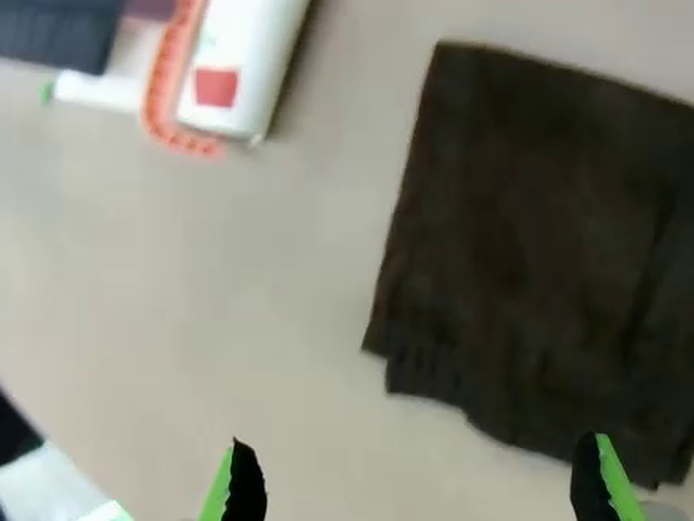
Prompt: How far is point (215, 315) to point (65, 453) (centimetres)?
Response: 26.3

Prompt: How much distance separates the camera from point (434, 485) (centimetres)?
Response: 28.5

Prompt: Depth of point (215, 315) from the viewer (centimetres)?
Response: 35.1

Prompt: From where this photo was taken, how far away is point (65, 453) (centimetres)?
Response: 47.7

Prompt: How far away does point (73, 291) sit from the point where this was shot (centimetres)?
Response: 43.4

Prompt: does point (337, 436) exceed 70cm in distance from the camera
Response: No

